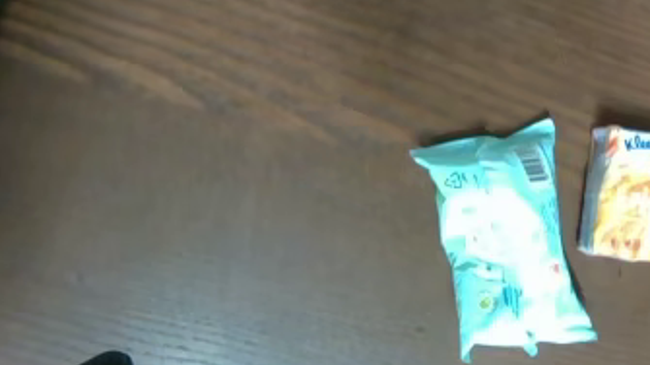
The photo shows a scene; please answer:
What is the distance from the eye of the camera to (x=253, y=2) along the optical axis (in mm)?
360

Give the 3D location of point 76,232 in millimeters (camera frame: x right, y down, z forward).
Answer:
(-127, 26, 358)

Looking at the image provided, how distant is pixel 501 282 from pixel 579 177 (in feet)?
0.284

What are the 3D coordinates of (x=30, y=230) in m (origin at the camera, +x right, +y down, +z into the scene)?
(-0.150, 0.024, 0.358)

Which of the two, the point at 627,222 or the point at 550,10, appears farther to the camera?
the point at 550,10

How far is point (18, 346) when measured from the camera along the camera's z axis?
14.02 inches

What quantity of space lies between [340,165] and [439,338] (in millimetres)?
113

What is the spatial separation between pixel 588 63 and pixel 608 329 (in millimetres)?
161

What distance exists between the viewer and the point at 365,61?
1.179 ft

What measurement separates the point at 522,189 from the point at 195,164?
17.7 centimetres

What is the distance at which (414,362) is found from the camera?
0.355 m

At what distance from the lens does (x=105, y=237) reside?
0.358 meters

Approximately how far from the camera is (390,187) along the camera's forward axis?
1.174 feet

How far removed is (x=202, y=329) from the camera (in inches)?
14.02

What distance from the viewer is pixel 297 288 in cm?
35.7

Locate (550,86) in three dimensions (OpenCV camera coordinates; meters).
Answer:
(0.134, -0.057, 0.359)

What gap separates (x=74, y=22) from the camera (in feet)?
1.183

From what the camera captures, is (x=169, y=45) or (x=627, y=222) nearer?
(x=627, y=222)

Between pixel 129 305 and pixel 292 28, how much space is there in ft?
0.568

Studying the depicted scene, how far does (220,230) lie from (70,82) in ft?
0.362
